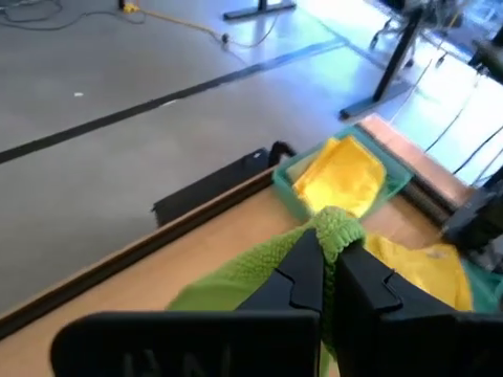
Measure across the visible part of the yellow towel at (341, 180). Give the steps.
Physical size ~ 14.2 cm
Edge pixels: (314, 160), (371, 204)
Size in pixels = sqrt((371 - 314)**2 + (204 - 160)**2) = 72 px
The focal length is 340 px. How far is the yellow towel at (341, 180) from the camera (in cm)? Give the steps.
Depth = focal length * physical size / size in pixels = 340 * 14.2 / 72 = 67.1 cm
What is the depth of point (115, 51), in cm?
222.4
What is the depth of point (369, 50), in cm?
288.0
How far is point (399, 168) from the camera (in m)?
0.728
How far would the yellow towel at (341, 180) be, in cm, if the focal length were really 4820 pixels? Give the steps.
Depth = focal length * physical size / size in pixels = 4820 * 14.2 / 72 = 950.6 cm
